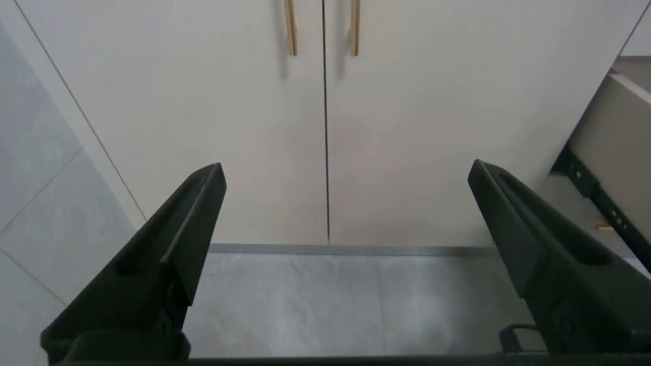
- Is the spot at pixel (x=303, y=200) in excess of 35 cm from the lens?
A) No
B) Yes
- B)
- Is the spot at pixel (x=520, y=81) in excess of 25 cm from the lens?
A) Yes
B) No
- A)
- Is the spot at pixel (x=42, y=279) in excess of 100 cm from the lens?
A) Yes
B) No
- B)
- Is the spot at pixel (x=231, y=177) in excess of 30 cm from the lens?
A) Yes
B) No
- A)
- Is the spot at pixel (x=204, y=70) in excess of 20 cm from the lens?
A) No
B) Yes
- B)
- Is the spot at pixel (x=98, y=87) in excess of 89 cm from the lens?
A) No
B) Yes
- A)
